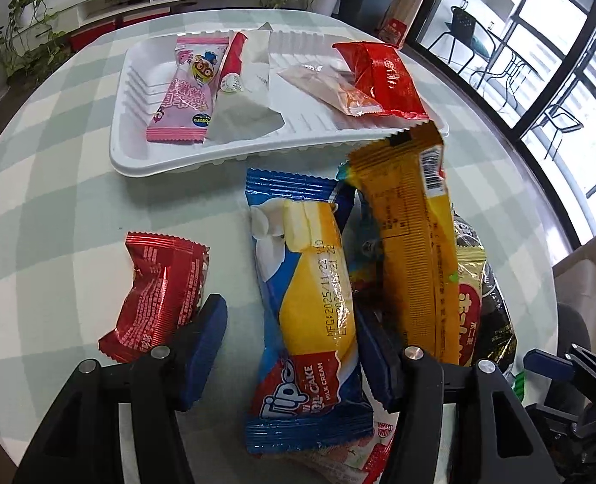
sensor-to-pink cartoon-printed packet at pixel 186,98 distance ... 16.9 centimeters.
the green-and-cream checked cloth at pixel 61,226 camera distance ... 13.0 centimeters.
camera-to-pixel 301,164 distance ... 19.7 centimeters.
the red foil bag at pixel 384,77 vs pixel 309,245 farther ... The red foil bag at pixel 384,77.
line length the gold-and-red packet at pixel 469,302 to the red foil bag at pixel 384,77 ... 23.3 centimeters.
